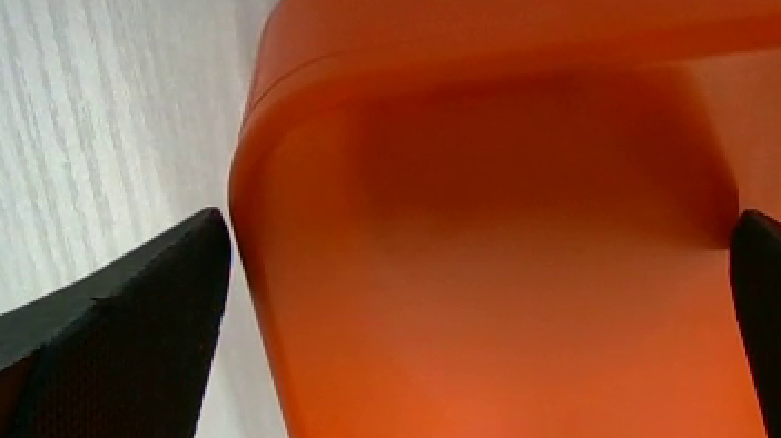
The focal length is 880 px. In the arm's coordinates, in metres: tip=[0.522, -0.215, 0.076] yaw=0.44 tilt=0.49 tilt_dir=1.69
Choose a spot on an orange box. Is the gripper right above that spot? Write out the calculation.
Orange box: at (503, 156)
Spot straight below the gripper: (478, 229)
Error right in the picture ≈ 0.002 m
Error up in the picture ≈ 0.019 m
Picture right, in the arm's axes = (cos(yaw), sin(yaw)) = (cos(0.44), sin(0.44)) = (0.905, 0.426)
Picture up, in the arm's axes = (-sin(yaw), cos(yaw)) = (-0.426, 0.905)
Move = error right × picture right + error up × picture up = 0.002 × (0.905, 0.426) + 0.019 × (-0.426, 0.905) = (-0.006, 0.018) m
Goal = tip + move = (0.522, -0.215) + (-0.006, 0.018) = (0.516, -0.197) m
Length of the move = √((-0.006)² + 0.018²) = 0.019 m
Lined up (within 0.02 m)? 0.019 < 0.02, so yes
